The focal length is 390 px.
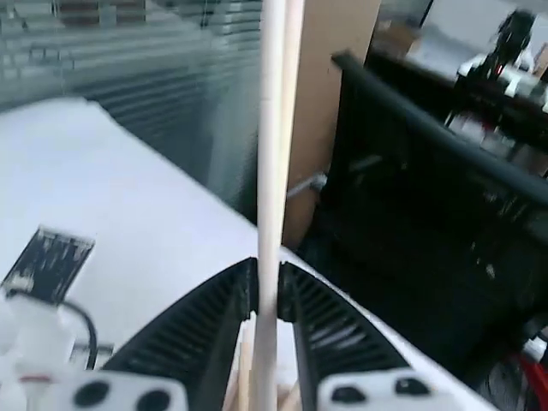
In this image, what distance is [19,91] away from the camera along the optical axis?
643 millimetres

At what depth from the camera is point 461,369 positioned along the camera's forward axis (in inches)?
27.63

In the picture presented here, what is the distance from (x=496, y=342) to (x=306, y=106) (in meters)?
0.779

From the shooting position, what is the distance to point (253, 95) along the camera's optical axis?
1.136 m

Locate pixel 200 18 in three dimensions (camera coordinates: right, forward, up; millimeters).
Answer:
(-185, 873, 423)

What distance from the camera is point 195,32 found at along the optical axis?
34.62 inches

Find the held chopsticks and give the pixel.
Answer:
(274, 128)

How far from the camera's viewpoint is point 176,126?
0.966 meters

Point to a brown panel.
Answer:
[330,94]

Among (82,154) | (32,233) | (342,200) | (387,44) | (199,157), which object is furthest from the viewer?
(387,44)

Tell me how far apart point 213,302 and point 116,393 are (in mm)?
38

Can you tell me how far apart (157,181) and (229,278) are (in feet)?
1.551

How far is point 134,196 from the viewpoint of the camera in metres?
0.524

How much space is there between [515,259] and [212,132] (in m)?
0.803

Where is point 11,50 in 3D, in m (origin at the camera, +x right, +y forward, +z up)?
(-0.433, 0.613, 0.248)

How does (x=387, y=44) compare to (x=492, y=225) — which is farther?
(x=387, y=44)

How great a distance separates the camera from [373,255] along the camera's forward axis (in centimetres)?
74.5

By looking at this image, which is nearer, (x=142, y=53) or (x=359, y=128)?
(x=359, y=128)

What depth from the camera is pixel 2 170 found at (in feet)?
1.645
